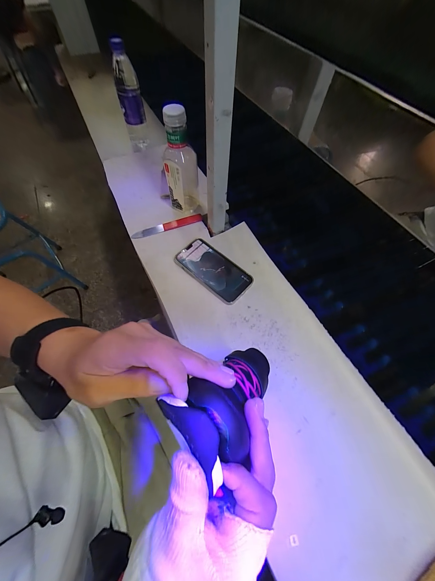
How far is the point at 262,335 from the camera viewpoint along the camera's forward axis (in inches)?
16.41

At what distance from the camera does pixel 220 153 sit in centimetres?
36.2

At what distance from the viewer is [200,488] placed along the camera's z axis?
0.146 m

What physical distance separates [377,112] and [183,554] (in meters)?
0.868

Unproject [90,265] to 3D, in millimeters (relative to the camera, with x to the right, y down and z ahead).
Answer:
(-771, -150, 1388)

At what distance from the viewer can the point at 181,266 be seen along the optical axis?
482 millimetres

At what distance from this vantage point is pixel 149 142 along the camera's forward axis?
0.724 meters

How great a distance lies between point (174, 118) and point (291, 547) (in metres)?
0.654

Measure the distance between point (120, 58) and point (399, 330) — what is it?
927 millimetres

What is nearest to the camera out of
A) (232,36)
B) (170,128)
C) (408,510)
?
(232,36)

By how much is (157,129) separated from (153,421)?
0.886 metres

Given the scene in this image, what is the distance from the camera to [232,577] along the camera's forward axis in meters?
0.139

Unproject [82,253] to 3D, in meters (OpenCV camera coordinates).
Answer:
(-0.825, -0.225, 1.391)

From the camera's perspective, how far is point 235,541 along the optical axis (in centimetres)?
14.4

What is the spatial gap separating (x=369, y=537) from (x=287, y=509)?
0.104 m

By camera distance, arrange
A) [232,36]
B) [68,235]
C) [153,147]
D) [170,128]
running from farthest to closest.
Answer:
1. [68,235]
2. [153,147]
3. [170,128]
4. [232,36]

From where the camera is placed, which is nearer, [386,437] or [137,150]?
[386,437]

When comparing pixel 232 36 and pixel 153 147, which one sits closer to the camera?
pixel 232 36

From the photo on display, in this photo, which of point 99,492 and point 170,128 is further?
point 170,128

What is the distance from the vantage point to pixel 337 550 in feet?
0.918

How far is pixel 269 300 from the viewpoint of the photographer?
1.478 feet

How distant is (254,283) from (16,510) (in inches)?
16.48

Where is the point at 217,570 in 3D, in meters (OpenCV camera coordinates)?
(0.000, 0.172, 0.140)
